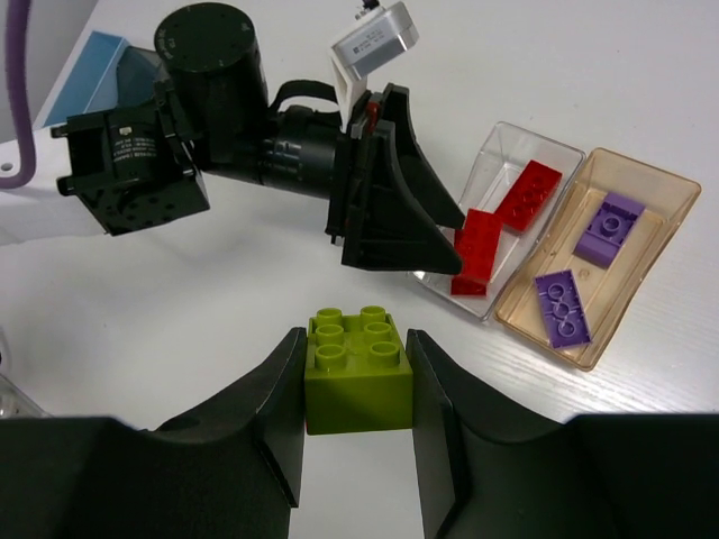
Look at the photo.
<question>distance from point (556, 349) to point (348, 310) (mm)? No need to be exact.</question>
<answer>Approx. 202 mm</answer>
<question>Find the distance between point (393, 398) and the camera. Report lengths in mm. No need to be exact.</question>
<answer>Approx. 124 mm</answer>
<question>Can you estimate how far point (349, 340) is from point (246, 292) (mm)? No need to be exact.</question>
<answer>Approx. 382 mm</answer>
